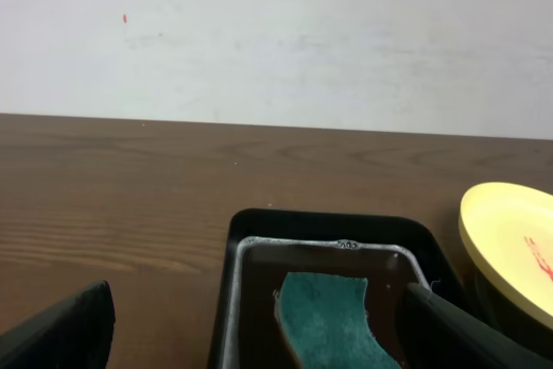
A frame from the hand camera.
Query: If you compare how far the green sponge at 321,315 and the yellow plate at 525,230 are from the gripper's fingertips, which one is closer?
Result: green sponge
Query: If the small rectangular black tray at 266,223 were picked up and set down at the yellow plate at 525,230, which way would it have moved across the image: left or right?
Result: right
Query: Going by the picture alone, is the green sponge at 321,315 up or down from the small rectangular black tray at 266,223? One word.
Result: down
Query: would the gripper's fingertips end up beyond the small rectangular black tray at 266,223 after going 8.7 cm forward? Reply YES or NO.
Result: NO
